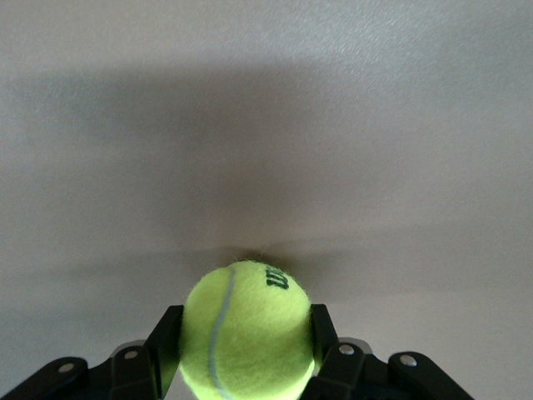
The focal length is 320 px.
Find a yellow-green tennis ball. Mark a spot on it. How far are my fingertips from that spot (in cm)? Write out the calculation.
Where the fingertips would meet: pixel (247, 318), depth ≈ 16.4 cm
Yellow-green tennis ball: pixel (246, 337), depth ≈ 12.6 cm
Ahead = object depth − fingertip depth = 12.6 − 16.4 = -3.8 cm
Right of the fingertips ≈ 0.2 cm
Down from the fingertips ≈ -0.7 cm
Total distance = √(ahead² + right² + down²) = √((-3.8)² + 0.2² + (-0.7)²) = 3.9 cm
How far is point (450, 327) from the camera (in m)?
0.187
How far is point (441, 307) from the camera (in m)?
0.182
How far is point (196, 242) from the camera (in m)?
0.170
